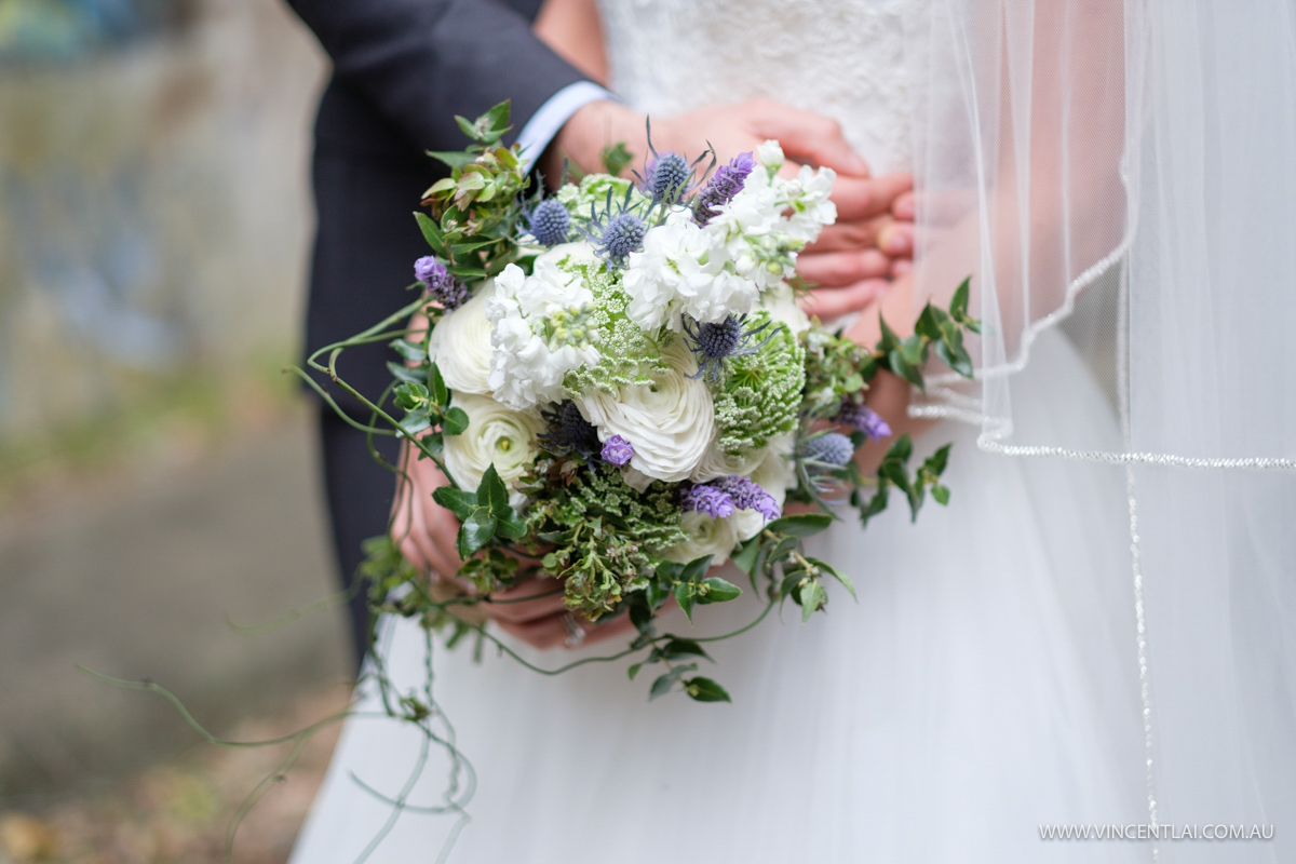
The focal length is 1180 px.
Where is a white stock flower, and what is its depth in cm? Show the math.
Pixel: (525, 329)
Endpoints: (524, 409), (543, 259)
Span in the image = √((543 − 524)² + (409 − 259)²) = 151 px
Actual span ≈ 7.7 cm
Depth = focal length × actual span / span in the image = 1180 × 7.7 / 151 = 60.2 cm
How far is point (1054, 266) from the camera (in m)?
0.729
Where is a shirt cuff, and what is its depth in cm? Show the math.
Pixel: (557, 116)
Endpoints: (523, 147), (596, 84)
Span in the image = √((596 − 523)² + (147 − 84)²) = 96 px
Actual span ≈ 7.0 cm
Depth = focal length × actual span / span in the image = 1180 × 7.0 / 96 = 86.0 cm
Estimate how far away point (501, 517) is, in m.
0.652
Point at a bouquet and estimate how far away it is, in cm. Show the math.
Pixel: (636, 393)
Endpoints: (320, 351), (942, 460)
Span in the image = √((942 − 320)² + (460 − 351)²) = 631 px
Actual span ≈ 35.9 cm
Depth = focal length × actual span / span in the image = 1180 × 35.9 / 631 = 67.1 cm
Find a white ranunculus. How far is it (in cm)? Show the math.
Pixel: (660, 417)
Endpoints: (598, 440), (711, 395)
Span in the image = √((711 − 598)² + (440 − 395)²) = 122 px
Actual span ≈ 6.5 cm
Depth = focal length × actual span / span in the image = 1180 × 6.5 / 122 = 62.9 cm
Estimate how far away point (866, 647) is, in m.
0.783
